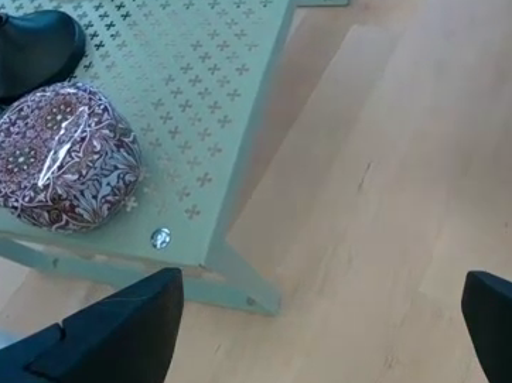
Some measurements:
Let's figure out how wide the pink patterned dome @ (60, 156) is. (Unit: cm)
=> 6.3 cm
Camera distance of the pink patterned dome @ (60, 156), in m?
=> 0.180 m
